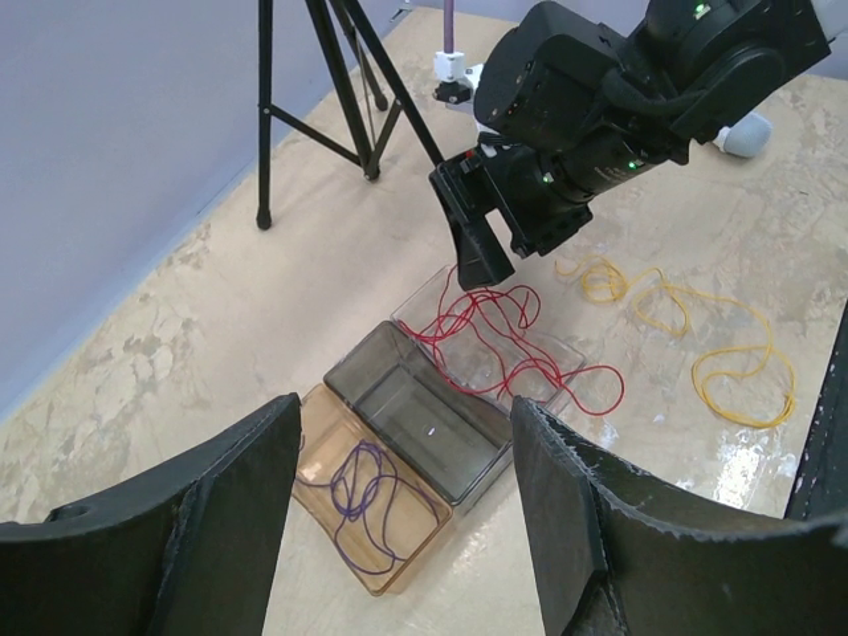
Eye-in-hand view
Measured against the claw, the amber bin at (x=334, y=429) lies left.
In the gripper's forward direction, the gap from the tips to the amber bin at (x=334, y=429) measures 6.8 in.
